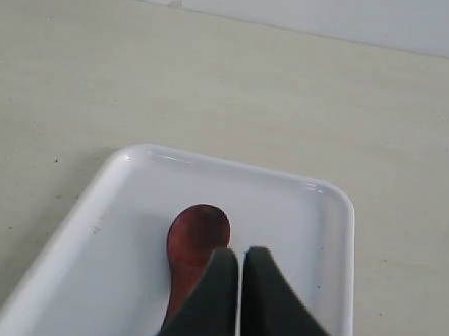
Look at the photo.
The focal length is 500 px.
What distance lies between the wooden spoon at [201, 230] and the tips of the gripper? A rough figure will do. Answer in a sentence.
The gap between the jaw tips and the wooden spoon at [201, 230] is about 23 cm.

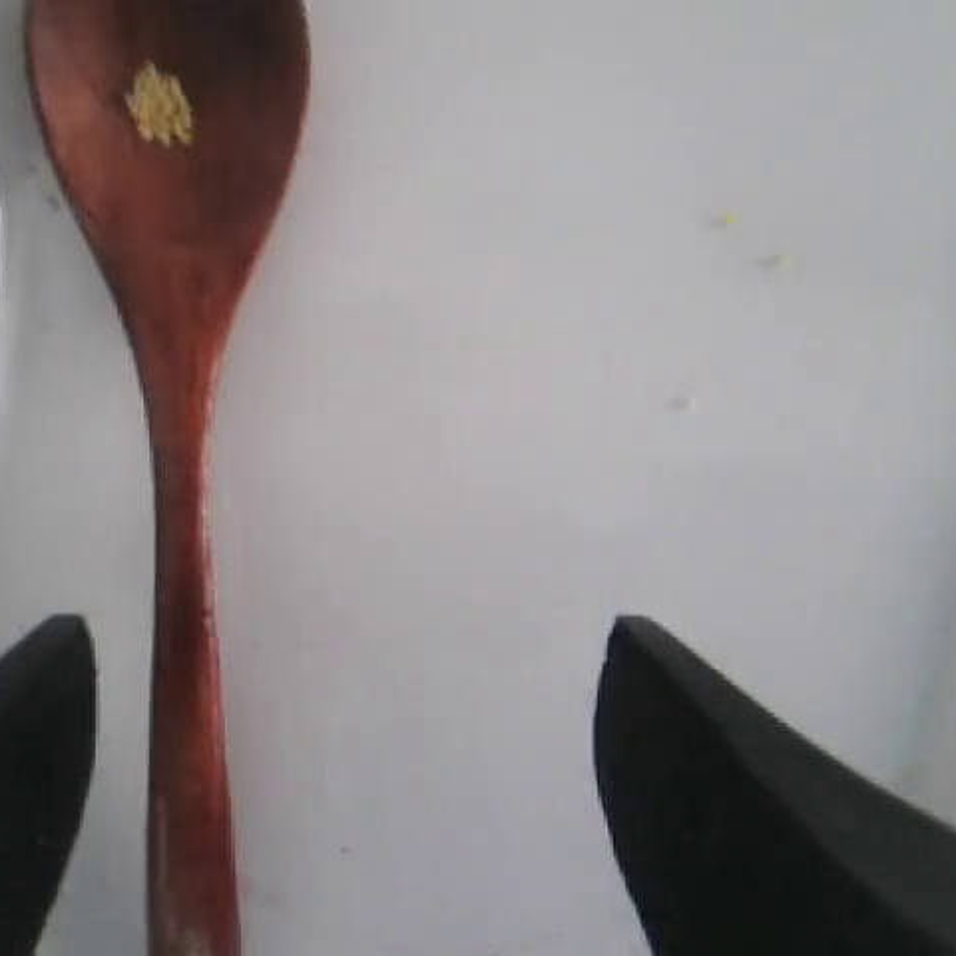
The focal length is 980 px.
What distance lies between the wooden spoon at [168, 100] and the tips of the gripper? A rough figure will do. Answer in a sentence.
The gap between the jaw tips and the wooden spoon at [168, 100] is about 10 cm.

